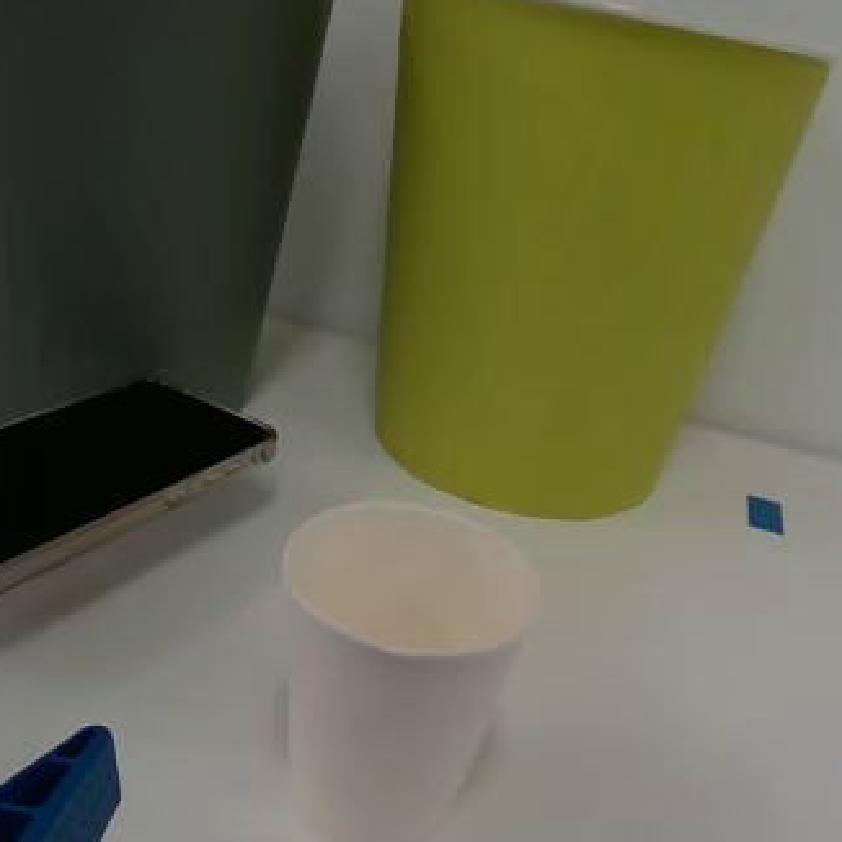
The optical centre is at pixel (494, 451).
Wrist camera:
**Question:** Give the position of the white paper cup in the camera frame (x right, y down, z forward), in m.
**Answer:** (-0.022, 0.053, 0.251)

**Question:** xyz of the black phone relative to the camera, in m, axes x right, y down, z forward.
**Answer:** (-0.157, 0.011, 0.363)

